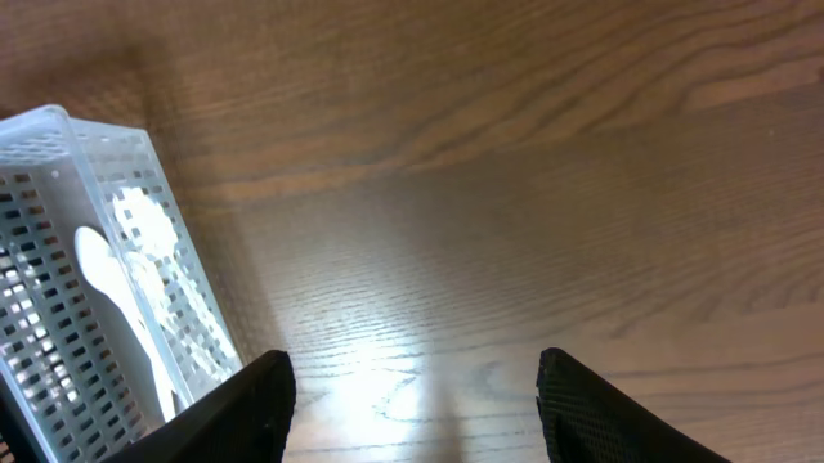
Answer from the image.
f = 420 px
(1) State whether the white basket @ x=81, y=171 appears left or right of the gripper.
Solution: Left
(2) How much farther forward along the tool axis is the white basket than the fingertips? (in cm) Roughly is fine.
Solution: 18 cm
